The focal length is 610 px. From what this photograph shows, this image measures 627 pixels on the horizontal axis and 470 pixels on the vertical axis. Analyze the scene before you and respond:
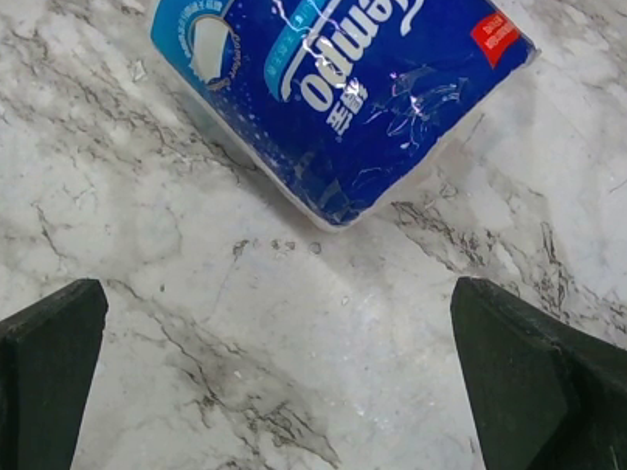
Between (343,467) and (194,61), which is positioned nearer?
(194,61)

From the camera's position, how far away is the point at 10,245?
27.9 centimetres

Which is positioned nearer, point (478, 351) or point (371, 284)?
point (478, 351)

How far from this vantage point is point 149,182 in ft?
0.95

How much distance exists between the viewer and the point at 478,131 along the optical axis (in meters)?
0.31

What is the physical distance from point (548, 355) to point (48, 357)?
0.09m

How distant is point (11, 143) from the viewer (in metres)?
0.28

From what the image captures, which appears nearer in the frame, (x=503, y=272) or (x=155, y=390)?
(x=155, y=390)

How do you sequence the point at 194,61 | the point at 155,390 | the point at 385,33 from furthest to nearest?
the point at 155,390 > the point at 194,61 > the point at 385,33

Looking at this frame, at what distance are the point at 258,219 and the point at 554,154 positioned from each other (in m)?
0.15

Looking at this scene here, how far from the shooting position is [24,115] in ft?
0.94

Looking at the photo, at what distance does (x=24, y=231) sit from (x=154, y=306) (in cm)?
7.0

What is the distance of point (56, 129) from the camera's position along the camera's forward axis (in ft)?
0.94

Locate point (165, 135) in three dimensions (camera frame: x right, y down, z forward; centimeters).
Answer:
(-7.1, -4.8, 29.1)

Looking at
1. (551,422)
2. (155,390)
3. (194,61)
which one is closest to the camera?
(551,422)

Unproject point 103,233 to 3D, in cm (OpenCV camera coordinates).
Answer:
(-9.8, -0.1, 28.4)

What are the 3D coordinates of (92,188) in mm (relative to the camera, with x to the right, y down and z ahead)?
(-104, -22, 285)

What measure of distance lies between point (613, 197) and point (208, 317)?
21.2 cm

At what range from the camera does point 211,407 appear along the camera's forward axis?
28.2 centimetres

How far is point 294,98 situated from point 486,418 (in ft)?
0.41

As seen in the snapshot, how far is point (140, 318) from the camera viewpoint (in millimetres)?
282

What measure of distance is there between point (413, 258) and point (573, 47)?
142 millimetres

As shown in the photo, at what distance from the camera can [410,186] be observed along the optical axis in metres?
0.30
